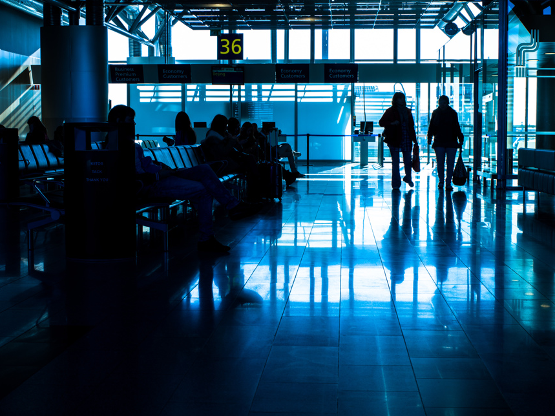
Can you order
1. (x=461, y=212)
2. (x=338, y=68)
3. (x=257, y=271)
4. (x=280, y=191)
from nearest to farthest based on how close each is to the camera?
(x=257, y=271) → (x=461, y=212) → (x=280, y=191) → (x=338, y=68)

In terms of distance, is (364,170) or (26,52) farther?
(26,52)

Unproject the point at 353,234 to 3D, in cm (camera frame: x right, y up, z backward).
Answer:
(74, -26, -683)

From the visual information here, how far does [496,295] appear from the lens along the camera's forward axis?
4.19m

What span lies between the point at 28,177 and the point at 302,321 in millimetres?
6600

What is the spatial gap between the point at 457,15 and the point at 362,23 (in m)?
3.52

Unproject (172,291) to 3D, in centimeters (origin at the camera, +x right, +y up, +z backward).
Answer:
(-65, -51, -433)

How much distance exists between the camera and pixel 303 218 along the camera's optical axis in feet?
27.0

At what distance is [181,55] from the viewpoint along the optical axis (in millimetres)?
24264

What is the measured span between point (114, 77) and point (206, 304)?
790 inches

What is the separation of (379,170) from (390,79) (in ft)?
17.6

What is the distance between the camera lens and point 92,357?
2.99m

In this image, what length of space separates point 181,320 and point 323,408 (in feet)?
4.52

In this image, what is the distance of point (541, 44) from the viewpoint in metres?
12.5

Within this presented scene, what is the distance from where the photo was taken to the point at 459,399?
2493 mm

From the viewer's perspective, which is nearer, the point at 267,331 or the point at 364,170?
the point at 267,331

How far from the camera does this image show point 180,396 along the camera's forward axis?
252 centimetres

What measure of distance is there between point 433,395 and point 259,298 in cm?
173

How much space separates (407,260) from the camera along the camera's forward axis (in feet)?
17.7

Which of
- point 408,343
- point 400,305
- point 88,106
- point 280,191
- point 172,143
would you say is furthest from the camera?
point 88,106

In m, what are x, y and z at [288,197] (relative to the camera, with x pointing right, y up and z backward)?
(0.17, 0.17, -11.02)

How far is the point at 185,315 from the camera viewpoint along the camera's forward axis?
372cm
